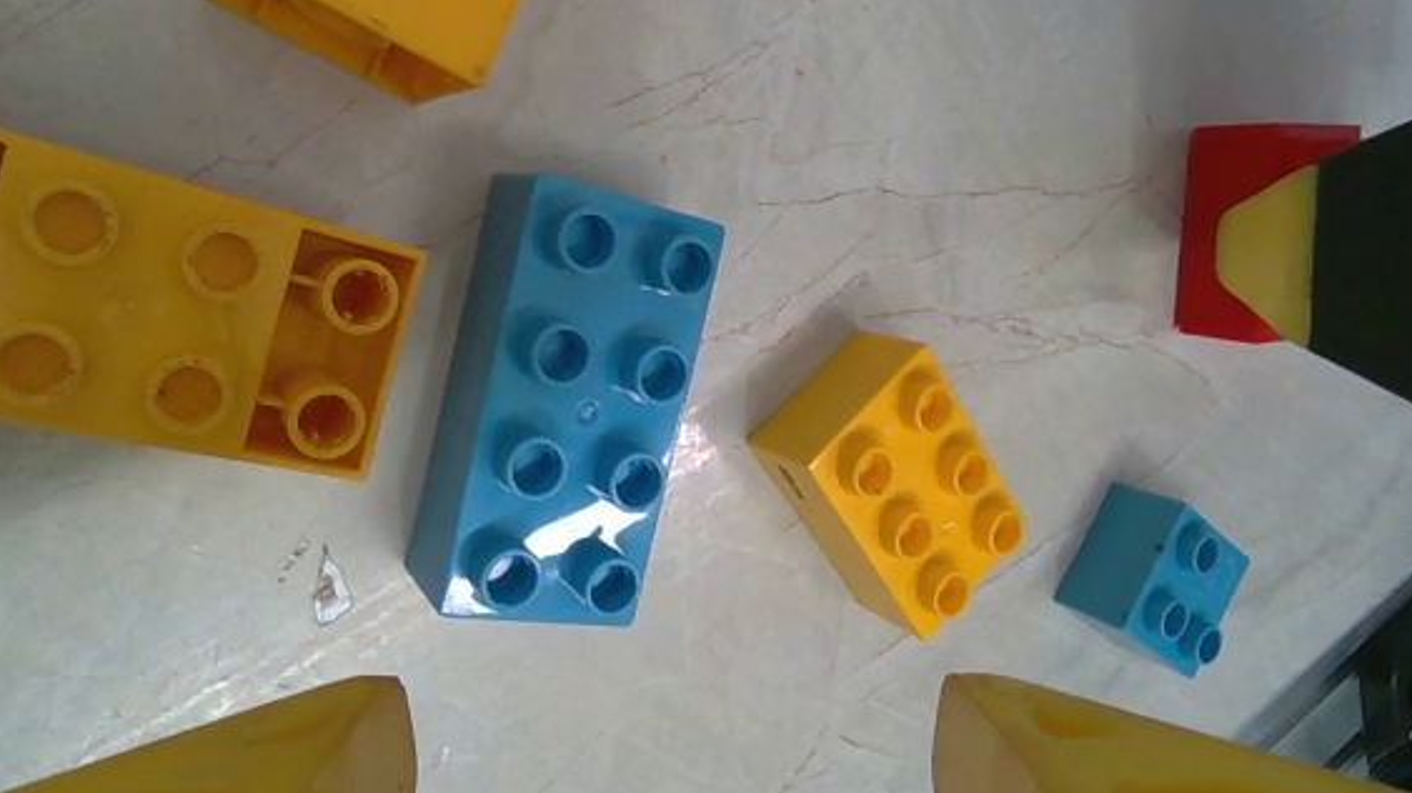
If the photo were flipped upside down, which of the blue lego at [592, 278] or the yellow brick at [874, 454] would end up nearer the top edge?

the yellow brick

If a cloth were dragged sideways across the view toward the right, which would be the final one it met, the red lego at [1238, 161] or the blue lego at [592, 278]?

the red lego

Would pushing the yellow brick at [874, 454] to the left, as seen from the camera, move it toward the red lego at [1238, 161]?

no

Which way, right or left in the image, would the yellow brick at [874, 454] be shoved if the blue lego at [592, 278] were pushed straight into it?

right

